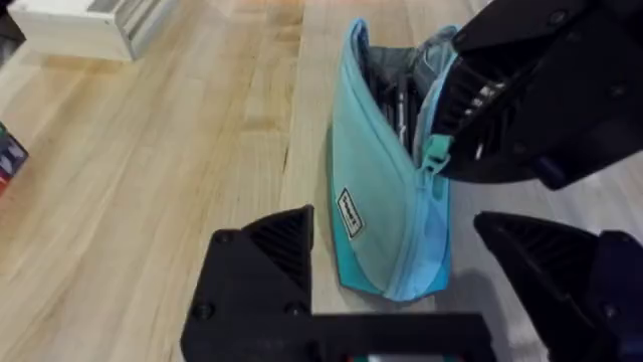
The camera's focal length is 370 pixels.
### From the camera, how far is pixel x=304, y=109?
36.8 centimeters or so.

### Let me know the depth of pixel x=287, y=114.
The depth is 36.4 centimeters.

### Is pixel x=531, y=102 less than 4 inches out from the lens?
no

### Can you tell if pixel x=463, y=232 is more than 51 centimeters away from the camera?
no

